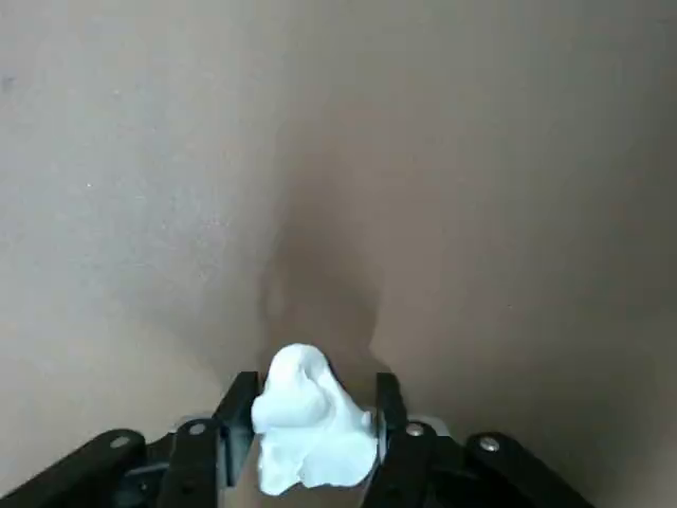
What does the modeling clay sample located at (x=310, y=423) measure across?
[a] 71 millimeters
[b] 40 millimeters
b
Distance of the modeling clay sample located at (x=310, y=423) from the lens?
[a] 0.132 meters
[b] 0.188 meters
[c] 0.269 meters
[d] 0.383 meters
a
